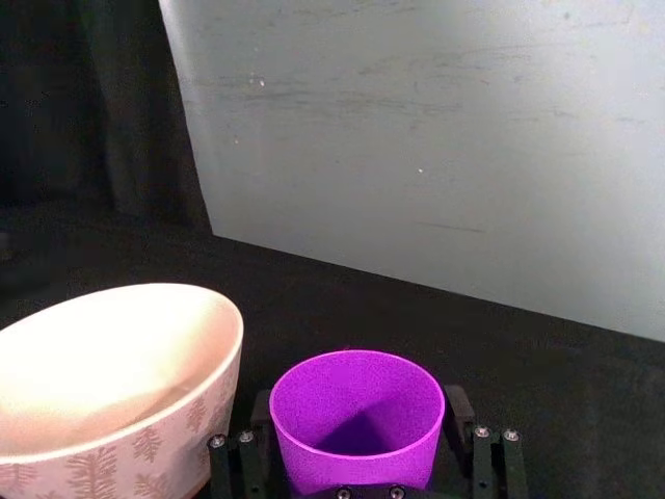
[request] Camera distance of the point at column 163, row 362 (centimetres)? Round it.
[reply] Approx. 26 cm
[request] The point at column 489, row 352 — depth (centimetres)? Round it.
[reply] Approx. 31 cm
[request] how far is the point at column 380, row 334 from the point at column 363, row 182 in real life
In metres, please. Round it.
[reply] Approx. 0.46 m
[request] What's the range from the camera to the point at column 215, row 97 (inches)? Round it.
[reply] Approx. 34 in
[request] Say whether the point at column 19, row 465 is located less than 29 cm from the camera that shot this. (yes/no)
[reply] Yes
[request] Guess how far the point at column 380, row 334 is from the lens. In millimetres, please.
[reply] Approx. 337 mm
